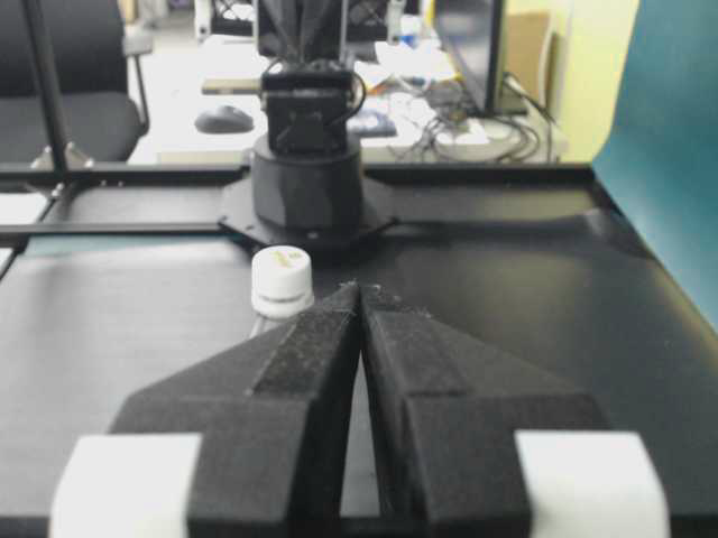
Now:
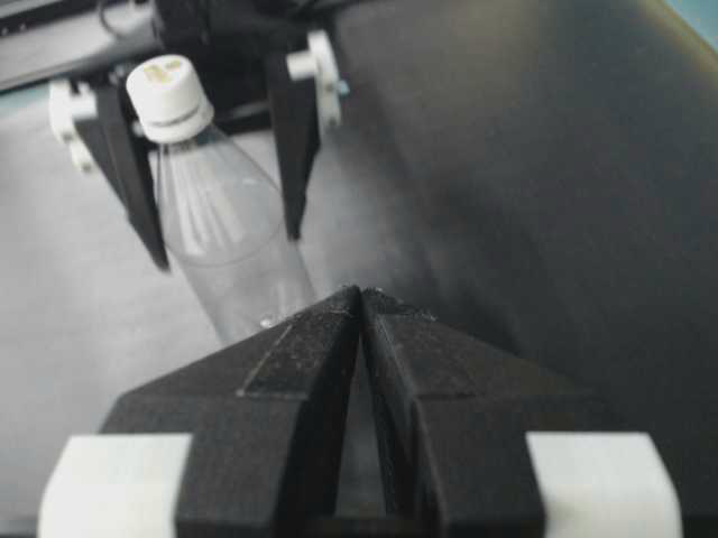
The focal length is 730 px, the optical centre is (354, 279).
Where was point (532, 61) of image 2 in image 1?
[566, 330]
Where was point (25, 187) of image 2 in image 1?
[83, 320]
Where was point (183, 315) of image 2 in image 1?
hidden
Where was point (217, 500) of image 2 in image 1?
on the gripper
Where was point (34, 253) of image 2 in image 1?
[75, 382]
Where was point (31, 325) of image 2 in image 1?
[54, 448]
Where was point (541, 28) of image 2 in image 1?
[577, 304]
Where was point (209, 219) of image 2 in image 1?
hidden
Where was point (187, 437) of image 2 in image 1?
on the gripper
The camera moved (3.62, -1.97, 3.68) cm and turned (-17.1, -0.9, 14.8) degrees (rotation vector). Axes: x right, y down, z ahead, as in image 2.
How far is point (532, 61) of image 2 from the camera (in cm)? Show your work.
In image 1: (566, 330)
Lens distortion: small
Without the rotation = (566, 330) rotated by (17.1, 0.9, -14.8) degrees = (564, 51)
Disparity in x = 564 - 532 = 32 px
Pixels from centre = 564 - 354 = 210 px
Depth = (focal length · move right - pixels from centre · move ahead) / disparity = (730 · 3.62 - 210 · 3.68) / 32 = (2642.6 - 772.8) / 32 = 1869.8 / 32 = 58.4 cm
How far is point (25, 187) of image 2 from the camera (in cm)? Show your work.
In image 1: (83, 320)
Lens distortion: small
Without the rotation = (83, 320) rotated by (17.1, 0.9, -14.8) degrees = (84, 170)
Disparity in x = 84 - 25 = 59 px
Pixels from centre = 84 - 354 = -270 px
Depth = (focal length · move right - pixels from centre · move ahead) / disparity = (730 · 3.62 - (-270) · 3.68) / 59 = (2642.6 - (-993.6)) / 59 = 3636.2 / 59 = 61.6 cm
